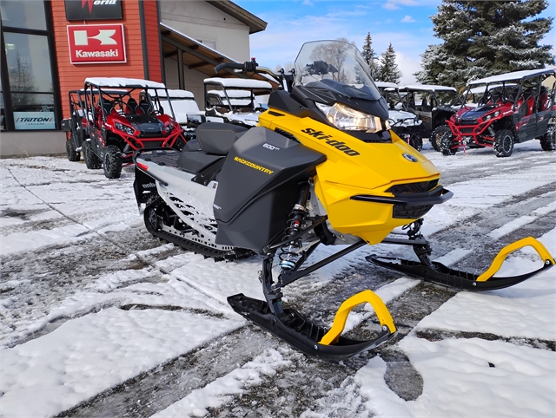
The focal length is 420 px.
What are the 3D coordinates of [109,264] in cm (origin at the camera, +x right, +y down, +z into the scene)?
(-130, 43, 322)

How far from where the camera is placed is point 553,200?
5176 millimetres

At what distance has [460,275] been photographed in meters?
2.62

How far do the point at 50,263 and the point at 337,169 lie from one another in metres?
2.52

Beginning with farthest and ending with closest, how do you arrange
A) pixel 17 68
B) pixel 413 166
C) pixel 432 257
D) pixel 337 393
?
1. pixel 17 68
2. pixel 432 257
3. pixel 413 166
4. pixel 337 393

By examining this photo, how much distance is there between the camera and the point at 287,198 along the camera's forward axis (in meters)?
2.22

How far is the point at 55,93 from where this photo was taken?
13.5m

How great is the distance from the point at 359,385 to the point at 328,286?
1053 mm

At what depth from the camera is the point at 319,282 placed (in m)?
2.84

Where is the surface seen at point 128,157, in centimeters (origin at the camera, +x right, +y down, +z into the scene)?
(-276, -95, 766)

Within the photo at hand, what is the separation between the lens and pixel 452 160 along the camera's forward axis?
9938 millimetres

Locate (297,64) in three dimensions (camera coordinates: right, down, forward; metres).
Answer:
(0.11, -0.85, 2.43)

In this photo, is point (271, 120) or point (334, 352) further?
point (271, 120)

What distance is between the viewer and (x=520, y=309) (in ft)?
7.77

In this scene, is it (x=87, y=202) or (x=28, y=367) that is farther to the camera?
(x=87, y=202)

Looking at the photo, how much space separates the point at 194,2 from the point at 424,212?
59.7 feet

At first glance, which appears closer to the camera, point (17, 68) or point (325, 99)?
point (325, 99)

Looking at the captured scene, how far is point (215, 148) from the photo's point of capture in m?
2.89

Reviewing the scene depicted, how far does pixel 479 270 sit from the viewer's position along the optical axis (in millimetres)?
3002

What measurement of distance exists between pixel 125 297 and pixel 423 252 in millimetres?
1934

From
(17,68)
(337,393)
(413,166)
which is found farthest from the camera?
(17,68)

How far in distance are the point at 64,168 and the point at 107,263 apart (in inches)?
283

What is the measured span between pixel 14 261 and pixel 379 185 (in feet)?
9.76
